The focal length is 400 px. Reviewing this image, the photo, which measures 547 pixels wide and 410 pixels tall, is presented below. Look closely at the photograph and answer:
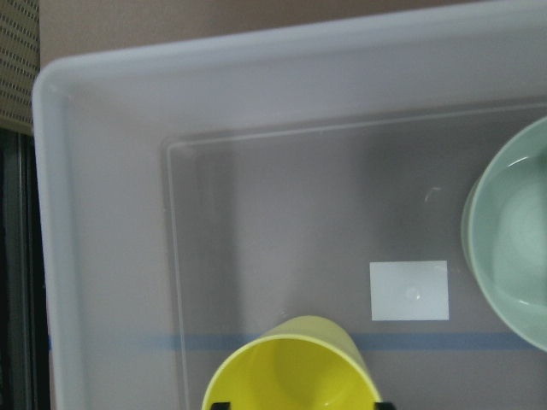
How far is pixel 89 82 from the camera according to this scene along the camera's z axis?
16.2 centimetres

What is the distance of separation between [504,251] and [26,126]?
0.996 m

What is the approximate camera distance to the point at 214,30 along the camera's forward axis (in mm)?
253

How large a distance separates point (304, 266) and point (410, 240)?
65 millimetres

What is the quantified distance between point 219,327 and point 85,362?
9.2cm

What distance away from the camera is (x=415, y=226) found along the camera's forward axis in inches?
9.33

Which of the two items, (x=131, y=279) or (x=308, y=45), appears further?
(x=131, y=279)

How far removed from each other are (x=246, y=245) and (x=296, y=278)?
37 mm

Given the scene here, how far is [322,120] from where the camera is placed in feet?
0.798

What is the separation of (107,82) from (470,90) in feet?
0.623

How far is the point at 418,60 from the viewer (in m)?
0.173

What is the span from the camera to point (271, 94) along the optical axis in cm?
20.1

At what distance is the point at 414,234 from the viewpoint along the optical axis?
237 millimetres

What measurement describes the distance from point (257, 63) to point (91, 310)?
0.425ft

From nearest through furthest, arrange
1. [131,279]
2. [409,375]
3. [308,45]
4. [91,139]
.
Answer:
[308,45], [91,139], [131,279], [409,375]

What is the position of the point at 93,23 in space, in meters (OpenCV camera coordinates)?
(-0.119, -0.122, 0.262)

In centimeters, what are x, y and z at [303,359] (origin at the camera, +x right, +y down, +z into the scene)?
(1.8, 9.2, 24.1)

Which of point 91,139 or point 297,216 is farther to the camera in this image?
point 297,216

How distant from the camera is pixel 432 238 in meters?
0.236

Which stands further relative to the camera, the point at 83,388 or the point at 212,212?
the point at 212,212

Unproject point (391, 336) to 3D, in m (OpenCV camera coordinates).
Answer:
(0.070, 0.077, 0.238)

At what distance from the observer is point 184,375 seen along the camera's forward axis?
25.1cm

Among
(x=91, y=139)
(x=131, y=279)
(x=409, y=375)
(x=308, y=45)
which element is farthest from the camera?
(x=409, y=375)
